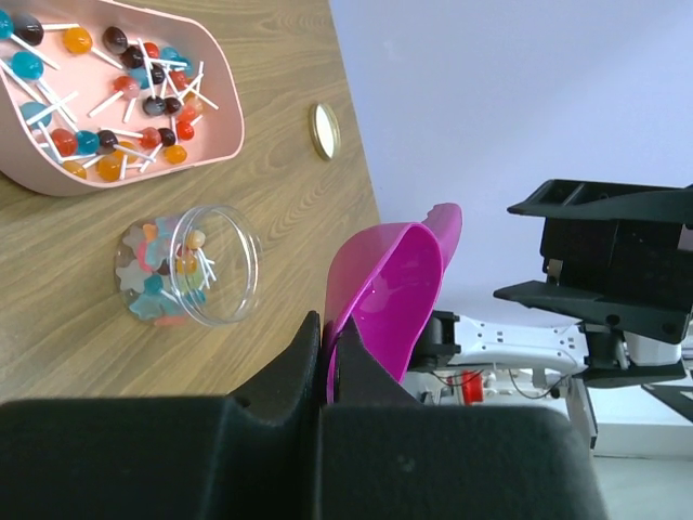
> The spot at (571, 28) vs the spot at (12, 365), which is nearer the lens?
the spot at (12, 365)
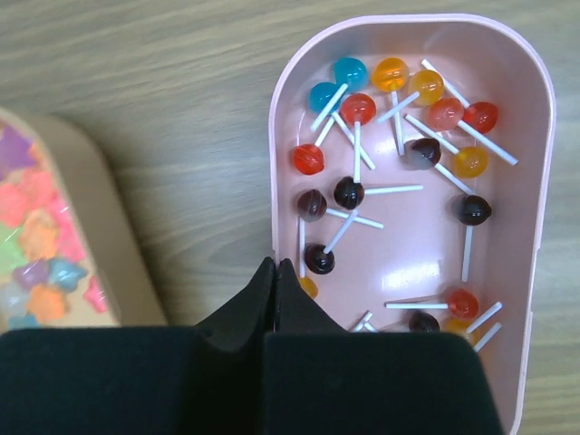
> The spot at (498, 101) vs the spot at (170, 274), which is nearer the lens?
the spot at (498, 101)
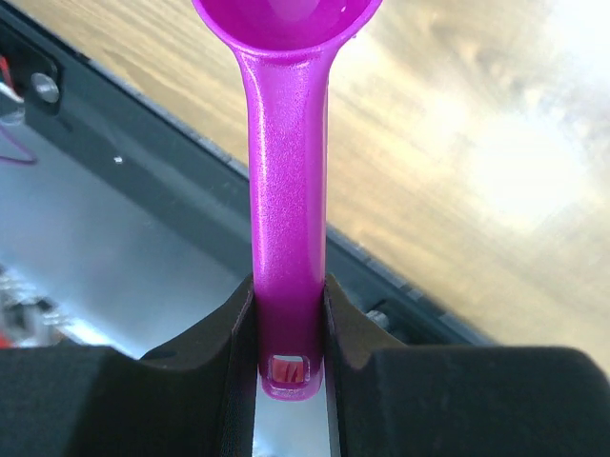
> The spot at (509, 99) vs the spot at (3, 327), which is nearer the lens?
the spot at (509, 99)
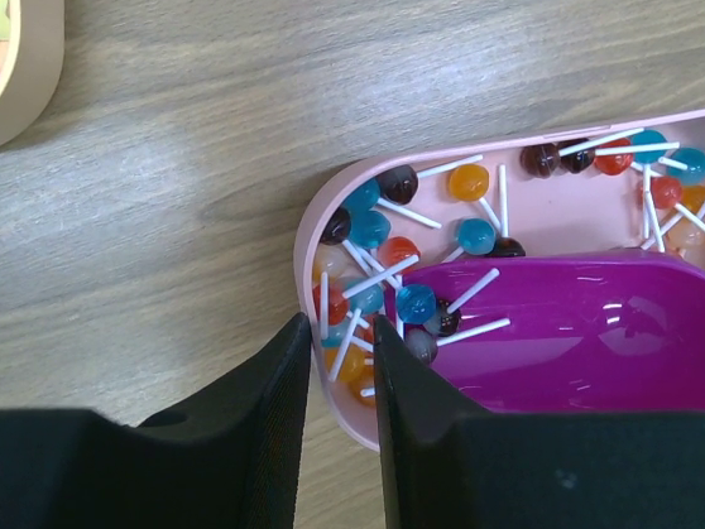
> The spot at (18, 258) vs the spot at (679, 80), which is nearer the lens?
the spot at (18, 258)
